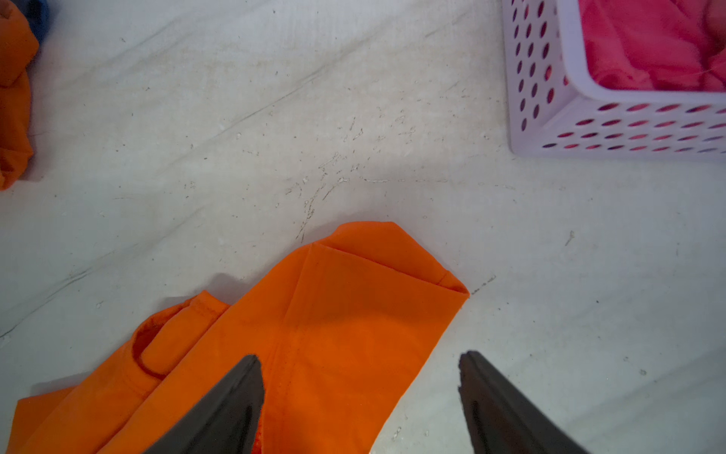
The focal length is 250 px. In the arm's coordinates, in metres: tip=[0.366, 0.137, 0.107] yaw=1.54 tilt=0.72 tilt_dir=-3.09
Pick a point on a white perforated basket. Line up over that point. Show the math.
White perforated basket: pixel (571, 117)
Going straight down, the gripper lands at: (367, 334)
Gap right in the image ≈ 0.116 m
Gap up in the image ≈ 0.116 m
Image right, in the arm's axes = (cos(yaw), sin(yaw)) = (cos(1.54), sin(1.54)) = (0.031, 1.000)
Image up, in the arm's axes = (-sin(yaw), cos(yaw)) = (-1.000, 0.031)
Move = gap right · image right + gap up · image up = 0.116 · (0.031, 1.000) + 0.116 · (-1.000, 0.031) = (-0.112, 0.120) m
Target = tip + move = (0.366, 0.137) + (-0.112, 0.120) = (0.254, 0.257) m
Distance to move = √((-0.112)² + 0.120²) = 0.164 m
Lined up already (within 0.02 m)? 0.164 ≥ 0.02, so no
